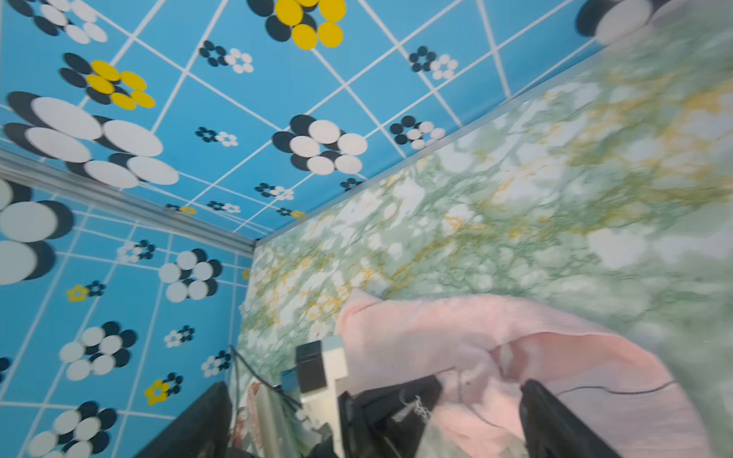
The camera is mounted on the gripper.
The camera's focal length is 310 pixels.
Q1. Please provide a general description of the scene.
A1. A crumpled pink cloth lies on a green, white and yellow marbled surface. Behind it are blue, tile-patterned panels decorated with white, black and yellow flowers. Black and white equipment and a dark cable are visible near the bottom of the view.

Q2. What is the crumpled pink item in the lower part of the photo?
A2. A piece of cloth

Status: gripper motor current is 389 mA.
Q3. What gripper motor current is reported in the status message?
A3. The reported gripper motor current is 389 mA.

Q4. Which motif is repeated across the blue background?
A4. Flowers made of rounded petals

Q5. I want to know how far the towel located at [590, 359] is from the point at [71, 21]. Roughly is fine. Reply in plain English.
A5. That's roughly 27 inches.

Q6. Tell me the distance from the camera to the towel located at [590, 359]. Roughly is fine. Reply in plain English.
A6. That's 12 inches.

